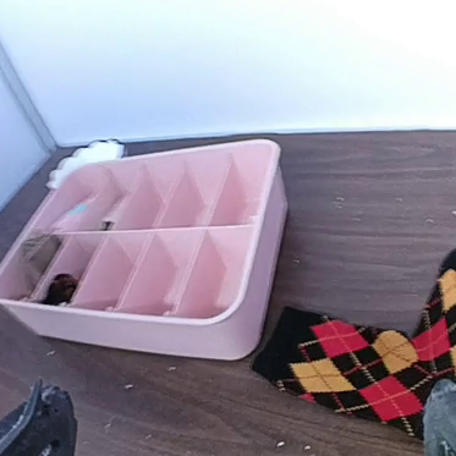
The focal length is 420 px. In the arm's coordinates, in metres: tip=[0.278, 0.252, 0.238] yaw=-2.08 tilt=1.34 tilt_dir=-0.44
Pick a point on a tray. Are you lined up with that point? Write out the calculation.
Tray: at (174, 231)
Going straight down, the gripper lands: below the picture
Gap right in the picture: about -0.123 m
Gap up in the picture: about 0.265 m
Picture right, in the arm's axes = (cos(yaw), sin(yaw)) = (cos(-2.08), sin(-2.08)) = (-0.487, -0.873)
Picture up, in the arm's axes = (-sin(yaw), cos(yaw)) = (0.873, -0.487)
Move = gap right * picture right + gap up * picture up = -0.123 * (-0.487, -0.873) + 0.265 * (0.873, -0.487) = (0.291, -0.022) m
New position = tip + move = (0.278, 0.252) + (0.291, -0.022) = (0.569, 0.230) m
Length of the move = sqrt(0.291^2 + (-0.022)^2) = 0.292 m
Lined up (within 0.02 m)? 0.292 >= 0.02, so no
